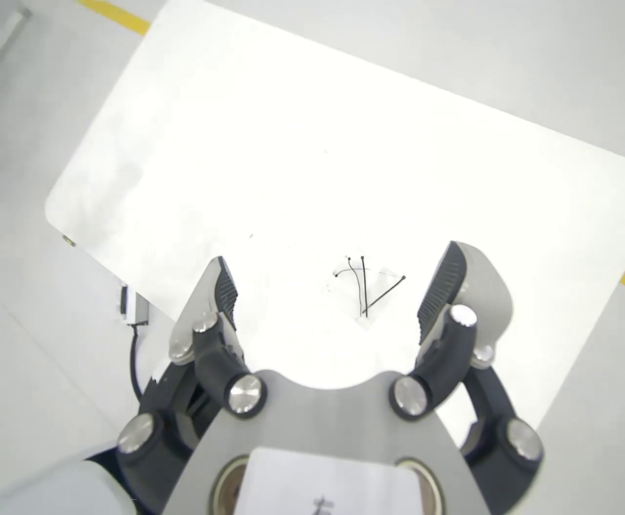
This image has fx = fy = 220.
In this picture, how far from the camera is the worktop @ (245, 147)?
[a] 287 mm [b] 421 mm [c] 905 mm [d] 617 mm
b
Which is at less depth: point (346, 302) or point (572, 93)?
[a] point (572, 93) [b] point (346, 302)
b
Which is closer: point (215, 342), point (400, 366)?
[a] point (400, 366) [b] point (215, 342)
b
